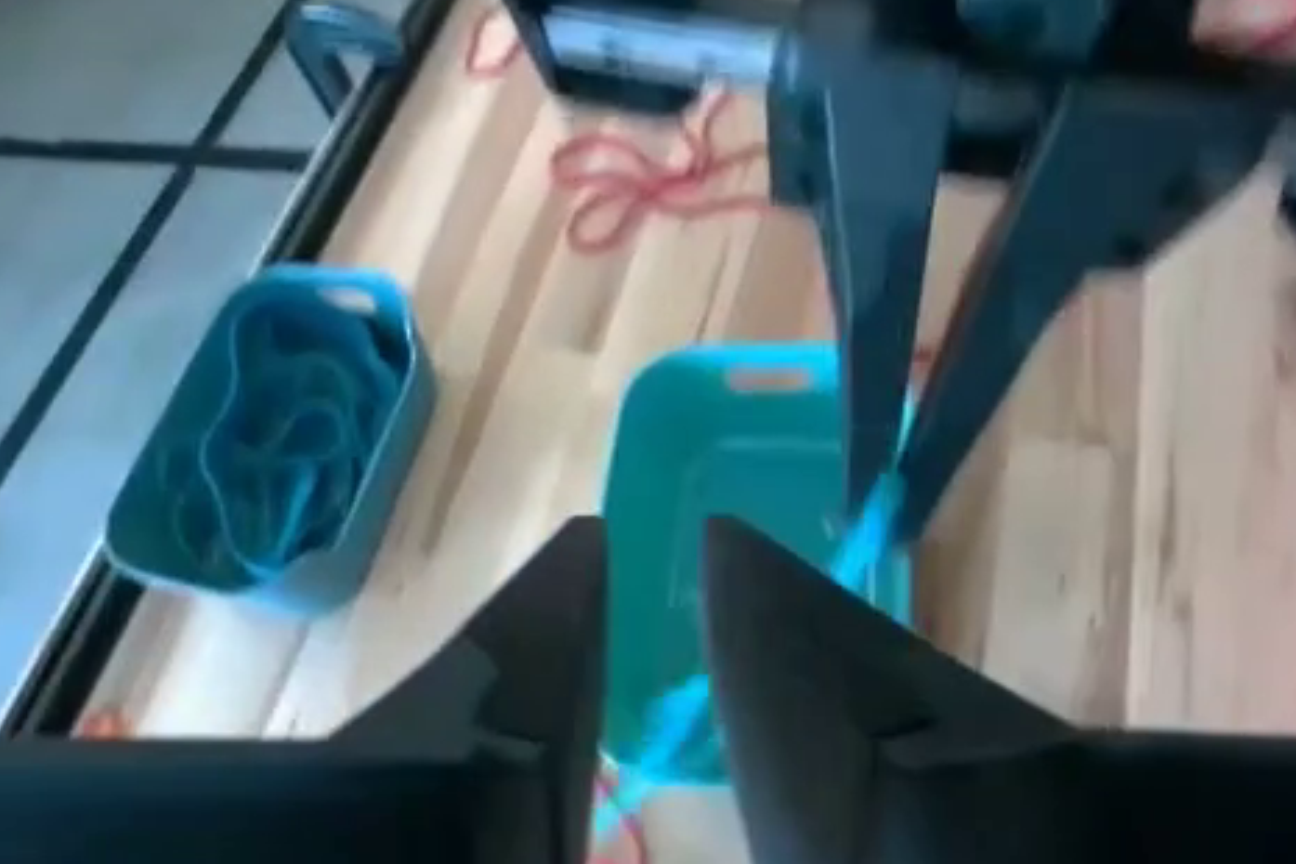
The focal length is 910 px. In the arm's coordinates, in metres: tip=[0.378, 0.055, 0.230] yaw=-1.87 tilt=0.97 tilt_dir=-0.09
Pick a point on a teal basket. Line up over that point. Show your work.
Teal basket: at (255, 503)
Going straight down, the gripper lands at: (821, 845)
Offset right in the picture: about -0.225 m
Offset up in the picture: about 0.143 m
Picture right, in the arm's axes = (cos(yaw), sin(yaw)) = (cos(-1.87), sin(-1.87)) = (-0.295, -0.956)
Picture up, in the arm's axes = (-sin(yaw), cos(yaw)) = (0.956, -0.295)
Move = offset right * picture right + offset up * picture up = -0.225 * (-0.295, -0.956) + 0.143 * (0.956, -0.295) = (0.203, 0.173) m
Goal = tip + move = (0.378, 0.055) + (0.203, 0.173) = (0.581, 0.228) m
Length of the move = sqrt(0.203^2 + 0.173^2) = 0.267 m
Already lined up (within 0.02 m)? 0.267 >= 0.02, so no
